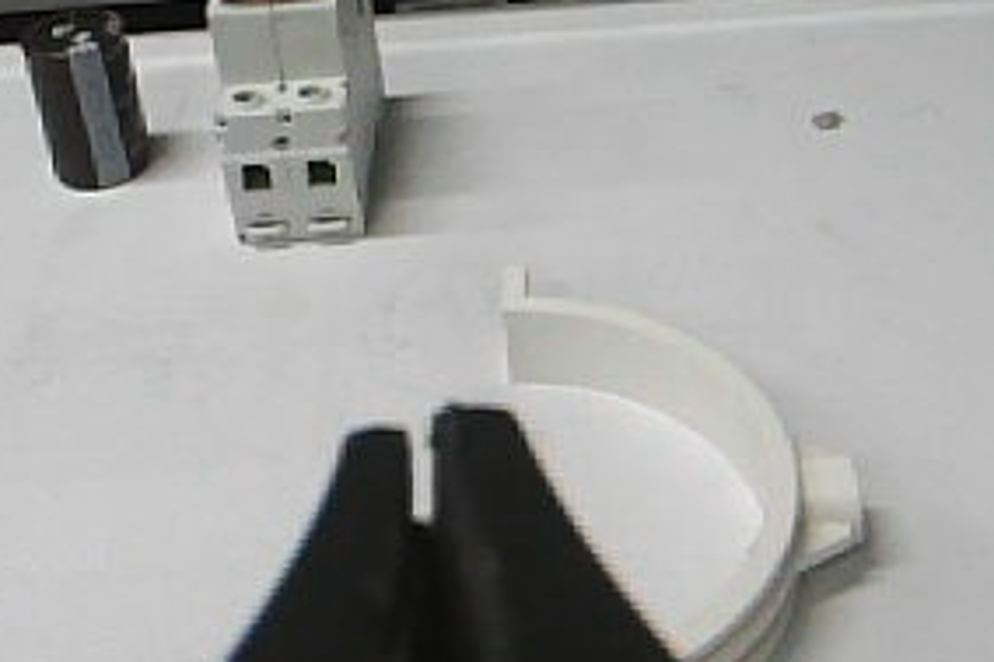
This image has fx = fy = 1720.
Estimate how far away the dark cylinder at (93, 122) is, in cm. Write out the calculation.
Physical size ≈ 5.0 cm
Edges: (67, 16), (109, 183)
Size in the image = √((109 - 67)² + (183 - 16)²) = 172 px
Distance from the camera = focal length · physical size / size in the image = 1720 · 5.0 / 172 = 50.0 cm
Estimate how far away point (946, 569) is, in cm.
34.0
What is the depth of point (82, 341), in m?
0.44
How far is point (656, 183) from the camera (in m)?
0.47
